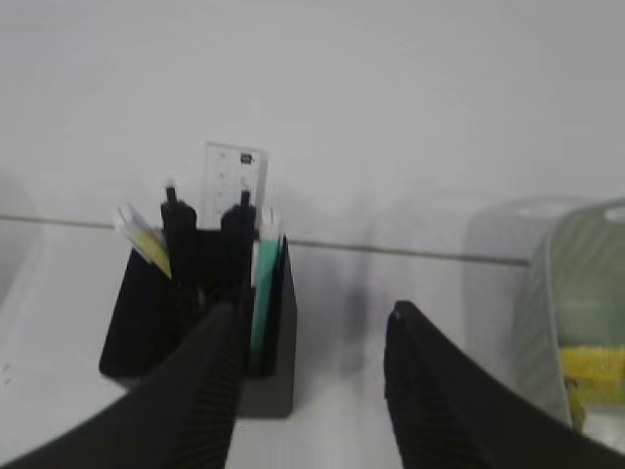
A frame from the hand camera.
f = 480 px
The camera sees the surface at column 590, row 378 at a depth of 0.274 meters.
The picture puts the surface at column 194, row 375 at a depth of 0.084 meters.
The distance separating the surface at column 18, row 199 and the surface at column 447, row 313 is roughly 0.336 meters.
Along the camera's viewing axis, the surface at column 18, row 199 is 0.380 meters out.
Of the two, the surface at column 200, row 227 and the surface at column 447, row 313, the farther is the surface at column 447, row 313.
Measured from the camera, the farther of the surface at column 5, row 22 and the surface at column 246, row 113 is the surface at column 5, row 22.
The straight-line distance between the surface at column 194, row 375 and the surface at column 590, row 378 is 0.268 meters.
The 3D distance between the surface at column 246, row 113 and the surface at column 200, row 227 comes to 0.208 meters.
